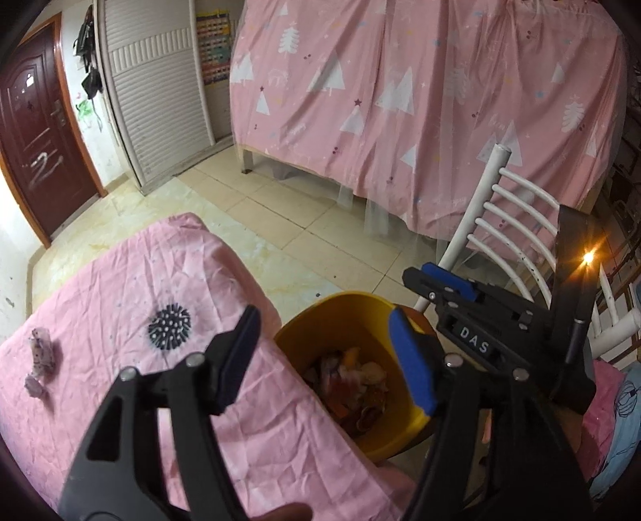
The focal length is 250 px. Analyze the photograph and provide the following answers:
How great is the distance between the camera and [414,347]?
88mm

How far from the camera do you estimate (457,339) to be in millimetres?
122

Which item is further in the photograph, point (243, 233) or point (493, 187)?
point (243, 233)

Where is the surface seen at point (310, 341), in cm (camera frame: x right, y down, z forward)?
(-2.3, 14.7, 39.5)

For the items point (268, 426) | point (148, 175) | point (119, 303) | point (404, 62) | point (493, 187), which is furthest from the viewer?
point (148, 175)

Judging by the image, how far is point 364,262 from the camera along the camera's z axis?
120.9 centimetres

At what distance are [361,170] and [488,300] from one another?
1011mm

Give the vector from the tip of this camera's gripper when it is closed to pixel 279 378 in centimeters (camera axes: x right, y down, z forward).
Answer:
(-3.5, 6.4, 4.5)

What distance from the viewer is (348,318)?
0.397 metres

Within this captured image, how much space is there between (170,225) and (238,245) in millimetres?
1031

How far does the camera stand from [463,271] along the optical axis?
3.713 ft

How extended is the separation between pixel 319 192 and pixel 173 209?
1013mm

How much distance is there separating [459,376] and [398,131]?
106.1cm

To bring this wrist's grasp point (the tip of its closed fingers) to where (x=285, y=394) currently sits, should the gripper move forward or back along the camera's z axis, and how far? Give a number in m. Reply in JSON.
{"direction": "forward", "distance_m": 0.036}

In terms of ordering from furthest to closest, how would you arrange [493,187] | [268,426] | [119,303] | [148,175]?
1. [148,175]
2. [493,187]
3. [119,303]
4. [268,426]

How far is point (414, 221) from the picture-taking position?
106.3cm

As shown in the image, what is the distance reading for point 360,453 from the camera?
14.3 centimetres

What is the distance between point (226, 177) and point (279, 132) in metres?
0.655

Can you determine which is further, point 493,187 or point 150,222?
point 150,222

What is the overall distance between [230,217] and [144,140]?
39.33 inches

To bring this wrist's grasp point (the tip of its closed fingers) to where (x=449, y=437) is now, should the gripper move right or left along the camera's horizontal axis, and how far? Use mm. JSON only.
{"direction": "right", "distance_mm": 33}

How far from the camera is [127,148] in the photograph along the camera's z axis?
124.3 centimetres

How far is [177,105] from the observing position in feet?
4.600

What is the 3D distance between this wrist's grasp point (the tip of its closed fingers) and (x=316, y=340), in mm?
298

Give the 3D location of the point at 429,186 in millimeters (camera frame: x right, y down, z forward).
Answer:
(450, -285, 963)

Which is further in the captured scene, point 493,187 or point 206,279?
point 493,187

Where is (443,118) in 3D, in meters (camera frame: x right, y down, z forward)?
(0.474, -0.537, 0.796)
